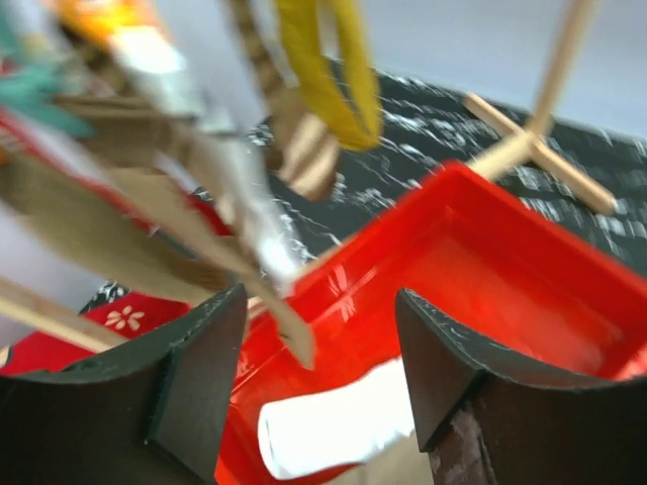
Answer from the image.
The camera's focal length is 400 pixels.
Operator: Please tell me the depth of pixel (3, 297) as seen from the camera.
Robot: 29.8 centimeters.
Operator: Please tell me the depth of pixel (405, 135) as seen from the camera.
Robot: 64.5 centimeters.
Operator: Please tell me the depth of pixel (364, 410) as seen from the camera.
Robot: 43.2 centimeters.
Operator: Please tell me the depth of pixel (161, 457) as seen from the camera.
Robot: 7.3 centimeters.
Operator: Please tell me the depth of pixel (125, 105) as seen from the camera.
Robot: 16.2 centimeters.
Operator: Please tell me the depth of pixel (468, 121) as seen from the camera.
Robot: 63.3 centimeters.
